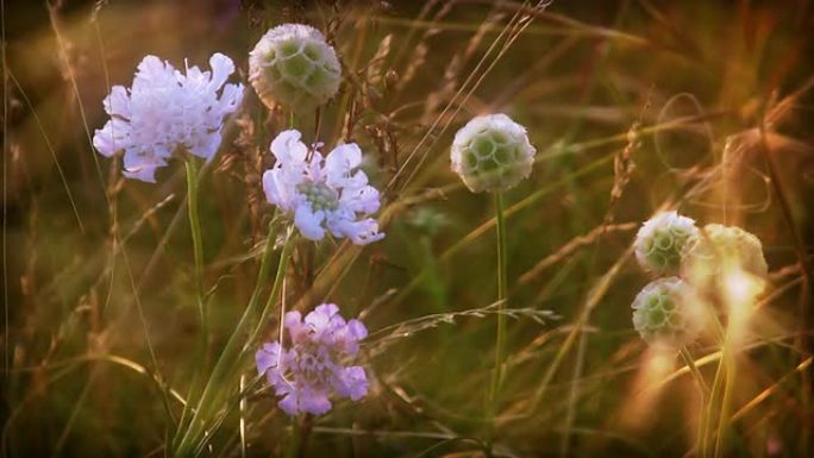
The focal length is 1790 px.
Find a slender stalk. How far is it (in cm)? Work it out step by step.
Pixel: (198, 288)
Endpoints: (183, 426), (191, 157)
Span in pixels = √((191 - 183)² + (426 - 157)²) = 269 px
Real span ≈ 5.9 cm
Depth = focal length · real span / span in pixels = 1790 · 5.9 / 269 = 39.3 cm
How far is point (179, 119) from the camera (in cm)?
39.3
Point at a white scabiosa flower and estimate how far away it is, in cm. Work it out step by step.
Pixel: (167, 114)
Endpoints: (99, 151), (233, 71)
Span in pixels = √((233 - 99)² + (151 - 71)²) = 156 px
Real span ≈ 3.5 cm
Depth = focal length · real span / span in pixels = 1790 · 3.5 / 156 = 40.2 cm
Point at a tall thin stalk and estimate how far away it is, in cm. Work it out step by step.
Pixel: (501, 319)
Endpoints: (489, 440), (501, 193)
Span in pixels = √((501 - 489)² + (440 - 193)²) = 247 px
Real span ≈ 6.1 cm
Depth = focal length · real span / span in pixels = 1790 · 6.1 / 247 = 44.2 cm
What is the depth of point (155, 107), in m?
0.395
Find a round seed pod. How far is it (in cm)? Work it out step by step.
Pixel: (294, 68)
Endpoints: (249, 54), (339, 81)
Span in pixels = √((339 - 249)² + (81 - 54)²) = 94 px
Real span ≈ 2.1 cm
Depth = focal length · real span / span in pixels = 1790 · 2.1 / 94 = 40.0 cm
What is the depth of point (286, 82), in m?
0.401
